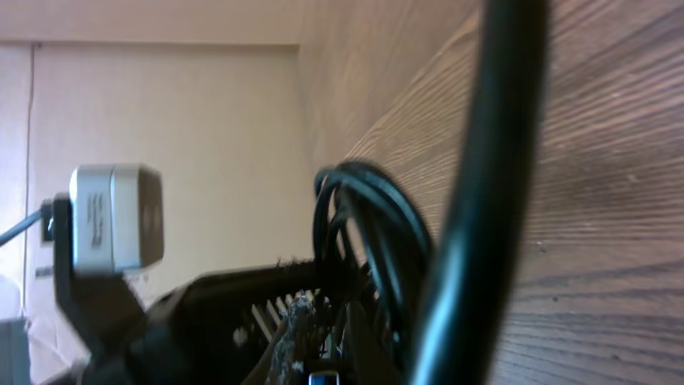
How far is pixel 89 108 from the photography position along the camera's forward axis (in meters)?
0.82

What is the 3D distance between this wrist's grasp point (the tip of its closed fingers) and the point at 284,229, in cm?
81.9

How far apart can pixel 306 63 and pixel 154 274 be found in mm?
624

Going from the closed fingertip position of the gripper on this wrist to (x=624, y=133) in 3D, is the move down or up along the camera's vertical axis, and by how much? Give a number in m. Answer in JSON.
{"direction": "up", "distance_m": 0.061}

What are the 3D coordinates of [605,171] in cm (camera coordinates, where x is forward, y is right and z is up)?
(16.6, 12.8, 0.9)

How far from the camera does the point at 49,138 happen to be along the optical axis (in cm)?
79.1

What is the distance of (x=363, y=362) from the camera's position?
0.06 metres

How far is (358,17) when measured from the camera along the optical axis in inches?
18.38

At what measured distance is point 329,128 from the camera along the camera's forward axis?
0.71 meters

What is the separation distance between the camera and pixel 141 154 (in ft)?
2.75

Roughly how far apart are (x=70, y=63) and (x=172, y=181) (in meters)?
0.37

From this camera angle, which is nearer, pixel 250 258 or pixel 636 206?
pixel 636 206

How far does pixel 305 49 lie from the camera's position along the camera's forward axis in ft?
2.87

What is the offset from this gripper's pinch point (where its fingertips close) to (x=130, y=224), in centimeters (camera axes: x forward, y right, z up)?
(4.1, -8.2, 2.2)

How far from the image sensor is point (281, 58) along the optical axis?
0.98 meters

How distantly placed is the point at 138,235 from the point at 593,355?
0.23m

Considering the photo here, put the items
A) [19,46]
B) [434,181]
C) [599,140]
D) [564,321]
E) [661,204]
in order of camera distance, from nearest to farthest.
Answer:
[661,204] < [599,140] < [564,321] < [434,181] < [19,46]

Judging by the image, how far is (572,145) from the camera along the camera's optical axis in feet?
0.59

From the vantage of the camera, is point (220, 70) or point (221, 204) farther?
point (220, 70)

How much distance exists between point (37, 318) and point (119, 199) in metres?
0.83

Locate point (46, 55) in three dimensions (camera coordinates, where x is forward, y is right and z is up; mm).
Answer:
(820, -698, 323)

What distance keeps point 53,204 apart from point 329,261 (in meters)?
0.12

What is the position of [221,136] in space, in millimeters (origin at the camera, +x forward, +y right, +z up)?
(901, -305, 141)

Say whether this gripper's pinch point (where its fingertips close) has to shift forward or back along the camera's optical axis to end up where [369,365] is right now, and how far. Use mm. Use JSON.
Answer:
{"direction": "back", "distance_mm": 34}

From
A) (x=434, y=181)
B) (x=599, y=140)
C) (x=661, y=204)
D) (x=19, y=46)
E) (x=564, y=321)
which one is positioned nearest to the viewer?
(x=661, y=204)

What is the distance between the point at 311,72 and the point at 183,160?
386mm

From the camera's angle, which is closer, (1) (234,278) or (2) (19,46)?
(1) (234,278)
